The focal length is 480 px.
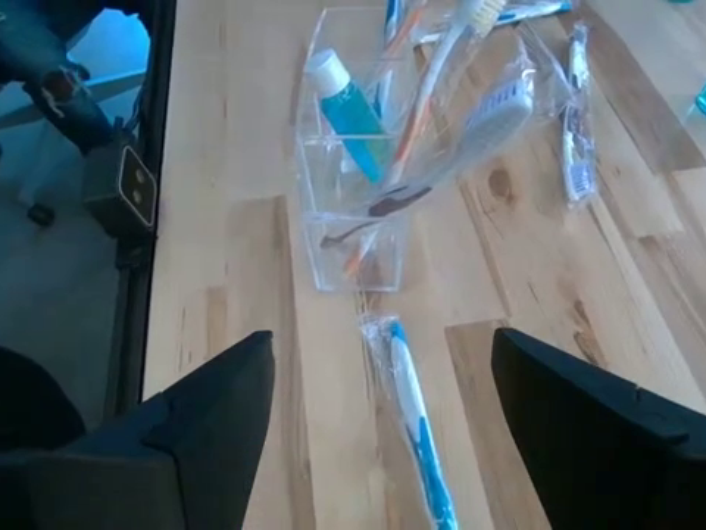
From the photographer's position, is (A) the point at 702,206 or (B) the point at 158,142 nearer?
(A) the point at 702,206

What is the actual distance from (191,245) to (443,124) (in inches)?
8.39

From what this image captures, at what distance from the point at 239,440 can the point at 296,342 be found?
0.210 m

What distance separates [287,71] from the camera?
417 millimetres

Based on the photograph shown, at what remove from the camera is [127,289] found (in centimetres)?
31.1

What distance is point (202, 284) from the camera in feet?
1.023

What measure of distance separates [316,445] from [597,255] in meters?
0.213

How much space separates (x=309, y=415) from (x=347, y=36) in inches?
13.53

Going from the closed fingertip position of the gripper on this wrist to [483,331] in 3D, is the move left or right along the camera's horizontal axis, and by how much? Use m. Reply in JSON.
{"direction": "right", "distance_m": 0.069}

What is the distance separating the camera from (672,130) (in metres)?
0.361

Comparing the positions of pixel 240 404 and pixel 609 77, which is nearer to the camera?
pixel 240 404

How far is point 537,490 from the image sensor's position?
0.288 ft

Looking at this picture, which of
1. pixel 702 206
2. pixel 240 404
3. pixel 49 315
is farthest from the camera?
pixel 49 315

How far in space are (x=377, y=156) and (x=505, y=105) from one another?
0.165 m

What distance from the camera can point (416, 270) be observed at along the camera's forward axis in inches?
12.23

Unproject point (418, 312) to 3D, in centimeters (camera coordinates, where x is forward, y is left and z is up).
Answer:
(29.5, -4.0, -3.0)

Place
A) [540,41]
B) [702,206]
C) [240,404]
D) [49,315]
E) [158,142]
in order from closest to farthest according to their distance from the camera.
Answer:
[240,404], [702,206], [158,142], [540,41], [49,315]

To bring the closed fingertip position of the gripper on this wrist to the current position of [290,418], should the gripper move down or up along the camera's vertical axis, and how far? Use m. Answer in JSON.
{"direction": "down", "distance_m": 0.067}

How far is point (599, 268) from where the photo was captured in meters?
0.305

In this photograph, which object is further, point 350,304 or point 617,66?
point 617,66

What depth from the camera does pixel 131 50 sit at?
5.555 ft

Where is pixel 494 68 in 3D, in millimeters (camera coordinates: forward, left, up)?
(406, -121, 168)

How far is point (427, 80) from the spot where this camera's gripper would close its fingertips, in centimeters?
17.1

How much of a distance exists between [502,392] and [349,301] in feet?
0.669

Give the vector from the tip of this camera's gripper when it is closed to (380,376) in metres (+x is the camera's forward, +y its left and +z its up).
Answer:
(0.165, -0.007, -0.046)

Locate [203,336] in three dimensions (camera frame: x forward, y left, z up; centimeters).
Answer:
(29.3, 9.2, -4.4)

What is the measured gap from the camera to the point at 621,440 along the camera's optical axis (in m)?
0.065
